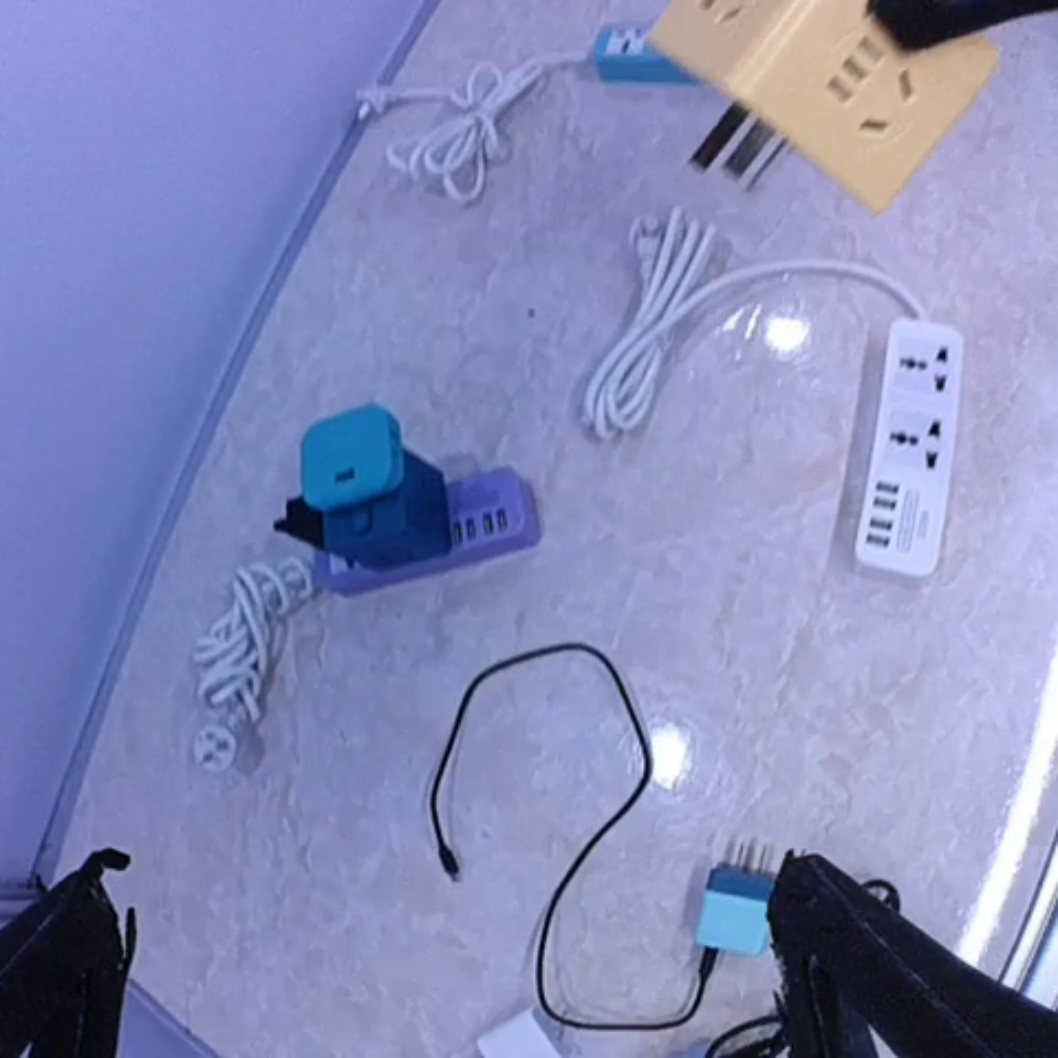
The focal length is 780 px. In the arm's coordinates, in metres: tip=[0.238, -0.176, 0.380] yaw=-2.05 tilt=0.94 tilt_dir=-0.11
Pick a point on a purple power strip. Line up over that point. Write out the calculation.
Purple power strip: pixel (488, 505)
Spot straight below the gripper: (734, 834)
Gap right in the image ≈ -0.127 m
Gap up in the image ≈ 0.216 m
Image right, in the arm's axes = (cos(yaw), sin(yaw)) = (cos(-2.05), sin(-2.05)) = (-0.461, -0.887)
Image up, in the arm's axes = (-sin(yaw), cos(yaw)) = (0.887, -0.461)
Move = gap right × image right + gap up × image up = -0.127 × (-0.461, -0.887) + 0.216 × (0.887, -0.461) = (0.250, 0.013) m
New position = tip + move = (0.238, -0.176) + (0.250, 0.013) = (0.488, -0.163) m
Distance to move = √(0.250² + 0.013²) = 0.250 m
Lined up to begin with (within 0.02 m)? 0.250 ≥ 0.02, so no
